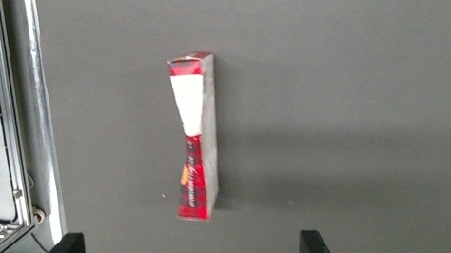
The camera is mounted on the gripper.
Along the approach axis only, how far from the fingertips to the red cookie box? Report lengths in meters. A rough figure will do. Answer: 0.29 m forward.
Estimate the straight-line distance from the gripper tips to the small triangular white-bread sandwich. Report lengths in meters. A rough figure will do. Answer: The camera can't see the small triangular white-bread sandwich from here.
